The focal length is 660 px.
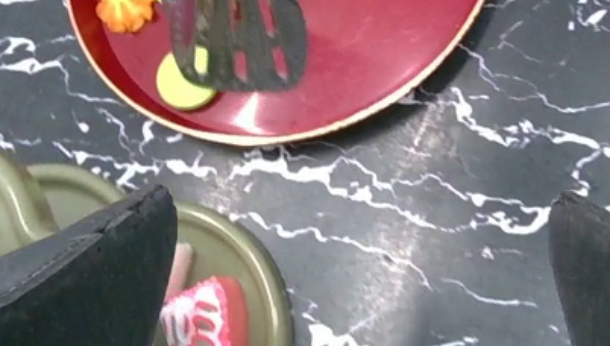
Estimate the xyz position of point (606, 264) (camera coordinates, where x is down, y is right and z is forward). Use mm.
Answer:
(16, 52, 111)

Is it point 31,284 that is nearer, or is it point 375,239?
point 31,284

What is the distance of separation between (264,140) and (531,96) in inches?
6.49

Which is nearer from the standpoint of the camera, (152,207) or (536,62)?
(152,207)

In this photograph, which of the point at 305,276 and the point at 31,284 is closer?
the point at 31,284

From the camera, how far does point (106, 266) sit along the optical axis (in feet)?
0.380

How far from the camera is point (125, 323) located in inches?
4.89

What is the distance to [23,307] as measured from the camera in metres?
0.090

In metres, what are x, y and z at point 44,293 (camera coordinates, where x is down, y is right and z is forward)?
(0.016, -0.035, 0.095)

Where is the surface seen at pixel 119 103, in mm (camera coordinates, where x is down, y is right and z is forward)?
(-48, -125, 460)

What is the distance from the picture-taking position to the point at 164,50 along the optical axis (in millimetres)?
455

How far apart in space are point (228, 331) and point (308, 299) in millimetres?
53

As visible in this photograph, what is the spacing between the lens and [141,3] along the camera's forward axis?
45.9cm

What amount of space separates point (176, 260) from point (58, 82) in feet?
0.542

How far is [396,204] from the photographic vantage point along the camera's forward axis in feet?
1.302

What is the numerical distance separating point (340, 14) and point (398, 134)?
3.56 inches

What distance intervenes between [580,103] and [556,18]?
5.8 centimetres

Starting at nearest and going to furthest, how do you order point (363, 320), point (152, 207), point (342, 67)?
point (152, 207), point (363, 320), point (342, 67)

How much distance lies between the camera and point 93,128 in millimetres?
460

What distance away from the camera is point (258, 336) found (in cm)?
39.5

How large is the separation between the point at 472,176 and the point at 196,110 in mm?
184

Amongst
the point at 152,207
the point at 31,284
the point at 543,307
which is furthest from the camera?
the point at 543,307

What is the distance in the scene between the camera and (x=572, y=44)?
389 millimetres
